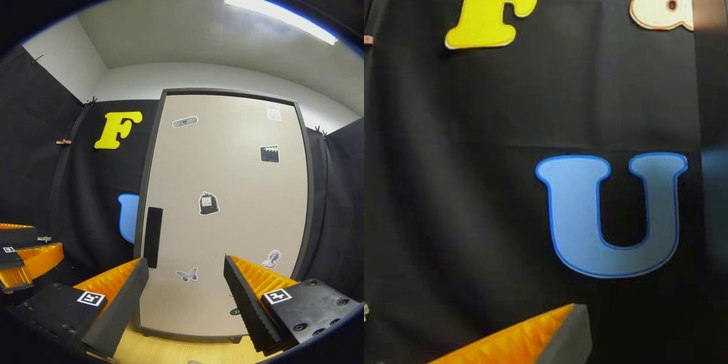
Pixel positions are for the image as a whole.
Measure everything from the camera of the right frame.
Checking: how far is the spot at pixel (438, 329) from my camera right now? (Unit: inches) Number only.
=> 33.4
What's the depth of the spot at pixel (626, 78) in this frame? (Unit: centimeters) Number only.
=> 77.4
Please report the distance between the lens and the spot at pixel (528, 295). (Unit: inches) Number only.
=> 32.0
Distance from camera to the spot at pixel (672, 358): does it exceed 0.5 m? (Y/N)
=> Y
